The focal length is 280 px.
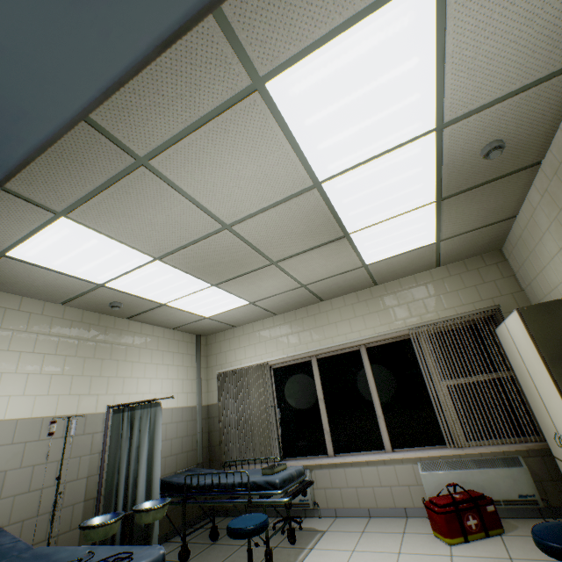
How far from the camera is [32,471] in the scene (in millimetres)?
3162

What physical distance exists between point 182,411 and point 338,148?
514cm

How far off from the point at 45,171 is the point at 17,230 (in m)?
0.90

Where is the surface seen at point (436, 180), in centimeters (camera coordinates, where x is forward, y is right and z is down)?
(270, 150, -96)

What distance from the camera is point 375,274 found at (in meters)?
4.51

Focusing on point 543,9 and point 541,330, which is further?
point 541,330

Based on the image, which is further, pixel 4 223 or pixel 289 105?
pixel 4 223

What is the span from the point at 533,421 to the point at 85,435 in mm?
5695

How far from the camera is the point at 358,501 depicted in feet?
13.5

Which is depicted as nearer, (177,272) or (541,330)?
(541,330)

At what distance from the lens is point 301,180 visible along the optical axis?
2434mm

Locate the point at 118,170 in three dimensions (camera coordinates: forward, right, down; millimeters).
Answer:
(2092, -1206, -820)

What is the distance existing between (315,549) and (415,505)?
1.51 m

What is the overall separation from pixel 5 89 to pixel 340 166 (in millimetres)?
2202

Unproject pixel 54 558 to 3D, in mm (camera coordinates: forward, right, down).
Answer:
(1954, -1579, 1927)

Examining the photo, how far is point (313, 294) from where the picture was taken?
4961 mm

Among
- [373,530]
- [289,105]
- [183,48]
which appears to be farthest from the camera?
[373,530]

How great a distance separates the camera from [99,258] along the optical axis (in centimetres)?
307

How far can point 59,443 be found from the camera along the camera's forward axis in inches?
136

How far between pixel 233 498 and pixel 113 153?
390 cm

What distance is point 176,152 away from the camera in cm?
202

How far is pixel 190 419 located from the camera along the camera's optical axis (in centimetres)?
535

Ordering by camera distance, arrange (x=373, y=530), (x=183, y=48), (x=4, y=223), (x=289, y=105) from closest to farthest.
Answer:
(x=183, y=48), (x=289, y=105), (x=4, y=223), (x=373, y=530)
